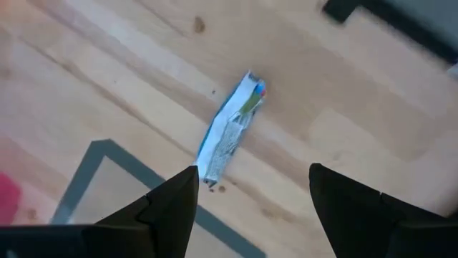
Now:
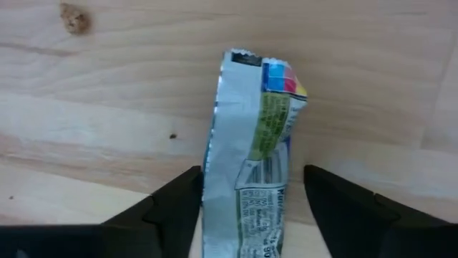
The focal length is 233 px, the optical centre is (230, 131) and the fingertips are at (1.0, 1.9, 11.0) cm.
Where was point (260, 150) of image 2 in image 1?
[243, 110]
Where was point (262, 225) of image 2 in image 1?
[231, 139]
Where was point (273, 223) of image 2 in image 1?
[234, 140]
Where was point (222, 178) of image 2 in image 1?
[225, 115]
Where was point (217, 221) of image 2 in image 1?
[216, 131]
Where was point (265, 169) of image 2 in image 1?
[241, 118]
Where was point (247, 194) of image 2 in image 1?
[231, 125]
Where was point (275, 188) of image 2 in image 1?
[241, 127]
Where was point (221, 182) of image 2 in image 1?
[225, 117]
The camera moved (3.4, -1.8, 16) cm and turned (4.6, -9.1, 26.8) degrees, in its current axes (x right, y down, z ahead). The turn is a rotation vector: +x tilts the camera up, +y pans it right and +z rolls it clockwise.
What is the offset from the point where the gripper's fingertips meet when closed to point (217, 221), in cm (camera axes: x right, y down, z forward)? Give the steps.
In image 1: (216, 131)
Lens distortion: small
Corrected for the turn = (216, 131) rotated by (-4.6, 9.1, -26.8) degrees = (258, 147)
Parallax in y = 147 - 221 = -74 px
Pixels from centre = 147 - 131 = 16 px
Depth = (focal length * move down - pixels from centre * move ahead) / parallax = (233 * (-1.8) - 16 * 16) / (-74) = (-419.4 - 256) / (-74) = -675.4 / (-74) = 9.1 cm
Right of the camera = (x - centre x) * depth / focal length = (217 - 230) * 9.1 / 233 = -0.5 cm
Down from the camera = (y - centre y) * depth / focal length = (221 - 131) * 9.1 / 233 = 3.5 cm
Offset = (right, down, depth) - fingertips = (-0.5, 3.5, 9.1) - (1.0, 1.9, 11.0) = (-1.5, 1.6, -1.9) cm
Between the fingers? yes
